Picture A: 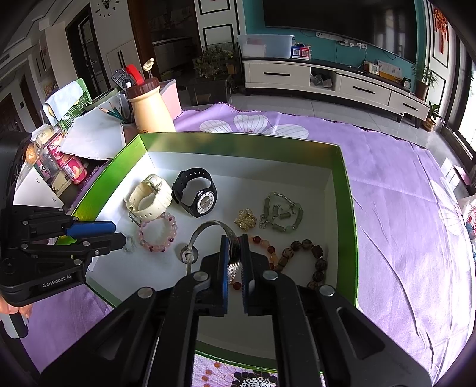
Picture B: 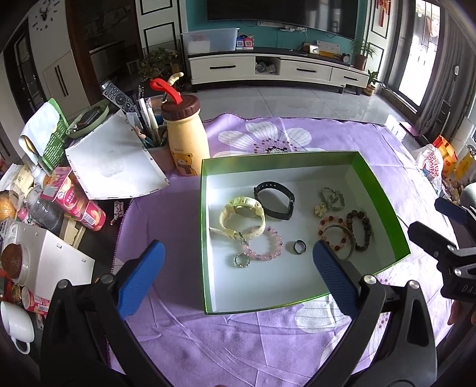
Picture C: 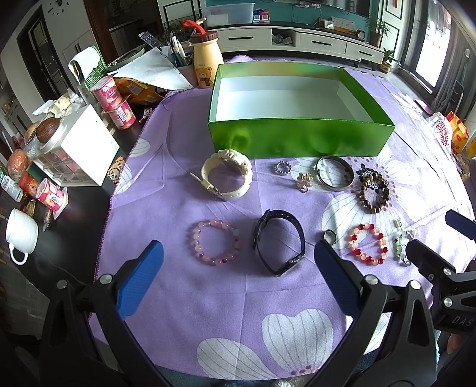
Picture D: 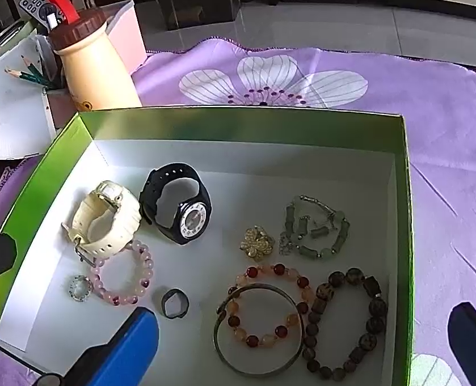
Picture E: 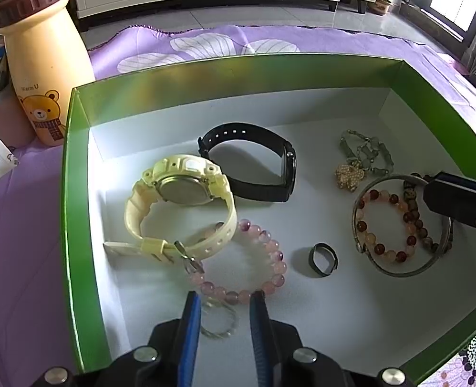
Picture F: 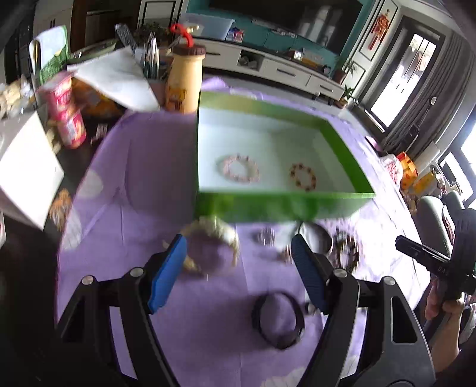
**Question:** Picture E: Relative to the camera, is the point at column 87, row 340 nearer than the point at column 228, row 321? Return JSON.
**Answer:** {"result": true}

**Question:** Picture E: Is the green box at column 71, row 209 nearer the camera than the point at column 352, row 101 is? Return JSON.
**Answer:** {"result": true}

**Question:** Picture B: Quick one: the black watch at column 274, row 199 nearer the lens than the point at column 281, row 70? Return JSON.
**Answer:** {"result": true}

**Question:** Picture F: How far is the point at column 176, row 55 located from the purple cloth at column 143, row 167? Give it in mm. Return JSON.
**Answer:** {"result_mm": 204}

